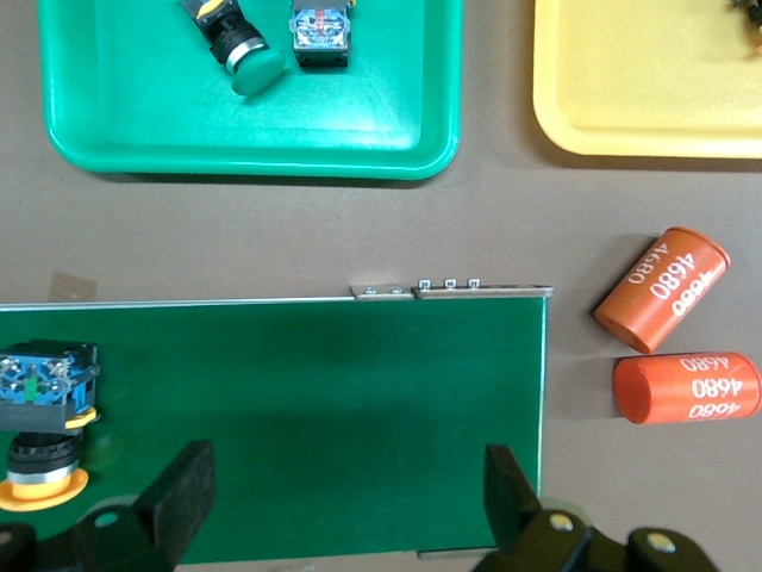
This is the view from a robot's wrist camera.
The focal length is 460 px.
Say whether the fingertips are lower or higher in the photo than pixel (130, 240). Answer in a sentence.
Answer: In the photo, the fingertips appear lower than pixel (130, 240).
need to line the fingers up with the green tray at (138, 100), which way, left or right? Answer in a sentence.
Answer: In the photo, the green tray at (138, 100) is found to the left of the gripper.
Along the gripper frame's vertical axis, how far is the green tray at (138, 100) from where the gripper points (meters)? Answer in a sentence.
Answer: The up/down offset of the green tray at (138, 100) from the tool axis, in the tool frame, is 0.166 meters up.
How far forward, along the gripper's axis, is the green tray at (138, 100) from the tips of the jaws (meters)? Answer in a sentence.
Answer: The forward offset of the green tray at (138, 100) from the gripper's fingertips along the tool axis is 0.157 meters.
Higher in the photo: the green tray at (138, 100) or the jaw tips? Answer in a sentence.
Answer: In the photo, the green tray at (138, 100) appears higher than the jaw tips.
